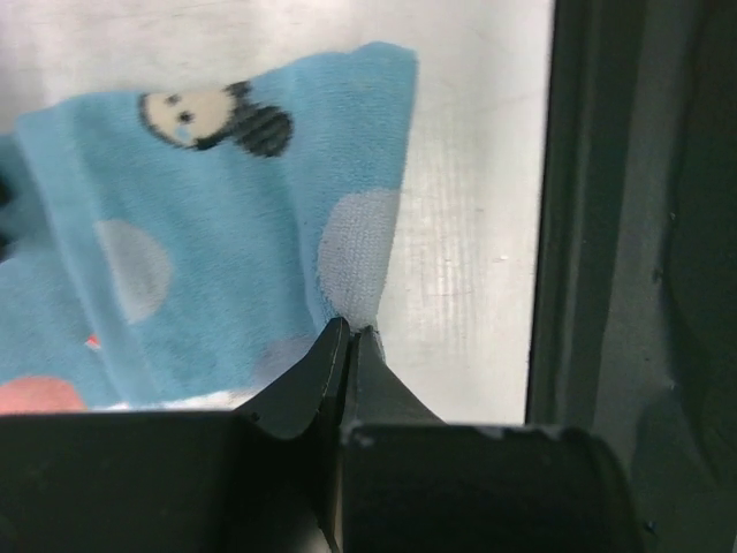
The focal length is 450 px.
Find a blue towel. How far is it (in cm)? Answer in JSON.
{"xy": [196, 229], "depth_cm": 18.7}
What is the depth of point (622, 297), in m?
0.224
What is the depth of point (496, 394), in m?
0.231
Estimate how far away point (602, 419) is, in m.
0.241
